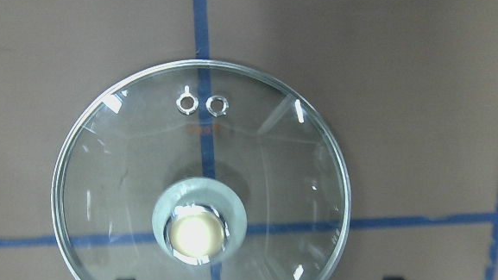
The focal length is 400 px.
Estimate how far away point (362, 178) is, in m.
0.30
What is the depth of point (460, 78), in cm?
28.7
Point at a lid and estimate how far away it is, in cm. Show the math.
Location: (201, 187)
Endpoints: (52, 200), (349, 200)
Size in pixels = 349 - 52 = 297 px
Actual size ~ 22.4 cm
Depth = focal length * actual size / size in pixels = 400 * 22.4 / 297 = 30.2 cm
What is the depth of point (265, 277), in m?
0.32
